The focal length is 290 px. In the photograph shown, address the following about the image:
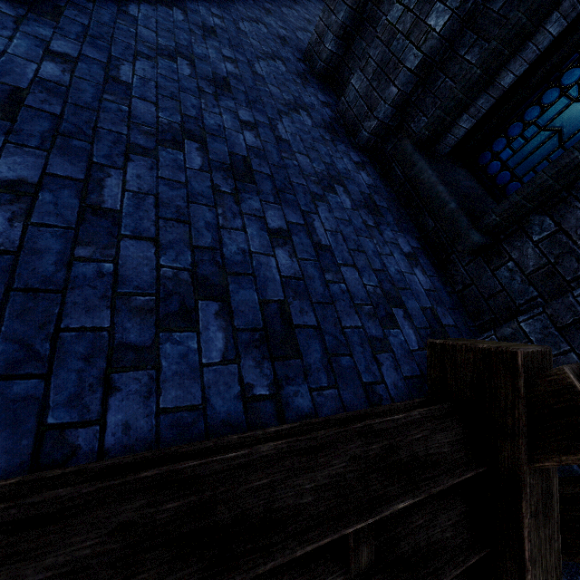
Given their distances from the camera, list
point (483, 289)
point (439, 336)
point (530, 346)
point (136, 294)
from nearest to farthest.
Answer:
point (136, 294), point (530, 346), point (439, 336), point (483, 289)

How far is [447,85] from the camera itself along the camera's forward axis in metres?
3.13

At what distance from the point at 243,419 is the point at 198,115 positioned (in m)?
2.57

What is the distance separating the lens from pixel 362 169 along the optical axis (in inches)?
143

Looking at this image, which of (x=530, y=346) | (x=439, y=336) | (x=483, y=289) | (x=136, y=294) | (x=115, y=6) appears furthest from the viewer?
(x=115, y=6)

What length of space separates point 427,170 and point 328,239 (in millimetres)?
1422

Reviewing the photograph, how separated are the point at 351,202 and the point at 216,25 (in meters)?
3.52

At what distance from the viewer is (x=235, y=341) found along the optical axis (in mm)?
1523

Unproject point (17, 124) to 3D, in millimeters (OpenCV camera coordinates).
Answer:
(-1562, -948, 1663)

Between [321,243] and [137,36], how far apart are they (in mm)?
2846

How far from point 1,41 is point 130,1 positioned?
6.77 ft

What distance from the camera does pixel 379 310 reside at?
2213mm

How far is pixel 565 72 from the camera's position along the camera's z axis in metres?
2.62

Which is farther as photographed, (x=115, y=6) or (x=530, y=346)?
(x=115, y=6)

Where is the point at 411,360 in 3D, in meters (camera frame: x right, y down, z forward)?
(0.87, 0.50, 2.06)

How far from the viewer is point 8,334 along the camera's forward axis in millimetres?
1108

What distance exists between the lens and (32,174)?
1529 millimetres

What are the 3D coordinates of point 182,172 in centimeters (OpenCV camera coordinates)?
(-77, -84, 207)

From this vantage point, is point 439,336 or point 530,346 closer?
point 530,346

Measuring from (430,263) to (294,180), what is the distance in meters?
1.64

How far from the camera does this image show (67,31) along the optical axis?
2.40m

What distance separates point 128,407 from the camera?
115 centimetres

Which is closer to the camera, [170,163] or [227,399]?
[227,399]
